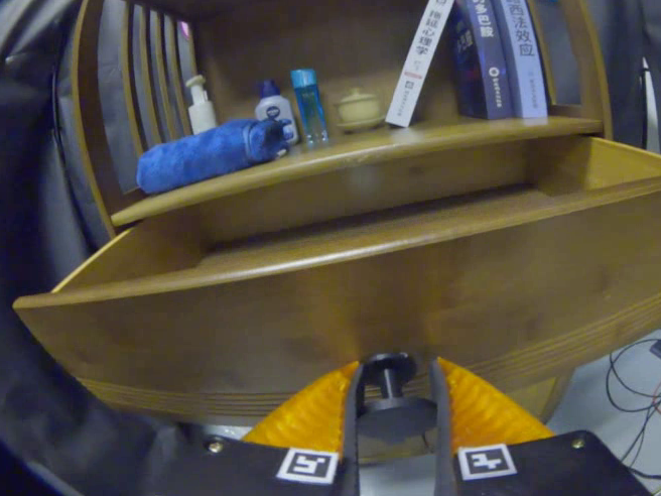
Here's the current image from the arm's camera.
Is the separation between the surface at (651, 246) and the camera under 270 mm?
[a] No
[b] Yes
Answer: [b]
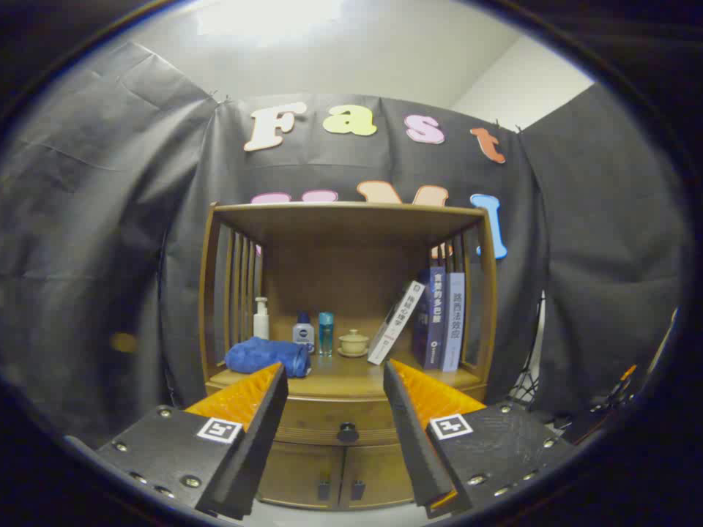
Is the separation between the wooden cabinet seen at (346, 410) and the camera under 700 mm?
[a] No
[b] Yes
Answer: [b]
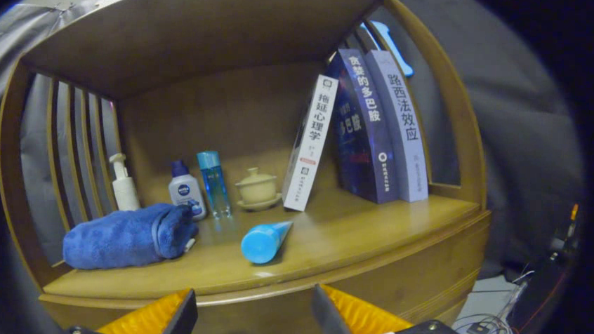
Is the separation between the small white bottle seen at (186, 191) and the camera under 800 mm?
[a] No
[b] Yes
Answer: [b]
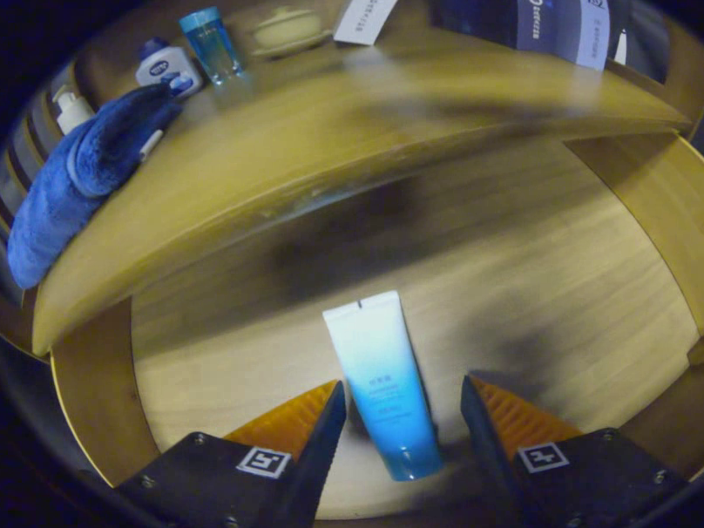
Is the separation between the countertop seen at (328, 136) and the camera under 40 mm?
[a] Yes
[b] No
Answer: [b]
